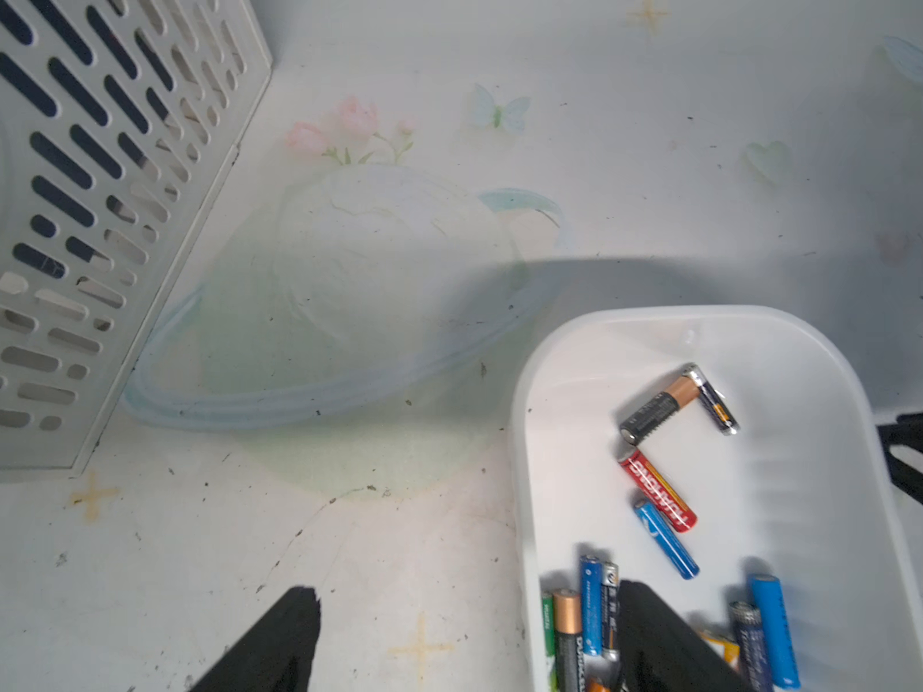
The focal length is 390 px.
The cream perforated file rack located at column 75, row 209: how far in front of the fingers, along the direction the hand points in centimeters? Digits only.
11.1
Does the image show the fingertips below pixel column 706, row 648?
no
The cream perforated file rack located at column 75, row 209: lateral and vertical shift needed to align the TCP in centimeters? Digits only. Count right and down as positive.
[-16.5, -6.9]
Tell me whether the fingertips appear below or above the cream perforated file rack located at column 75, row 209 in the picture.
below
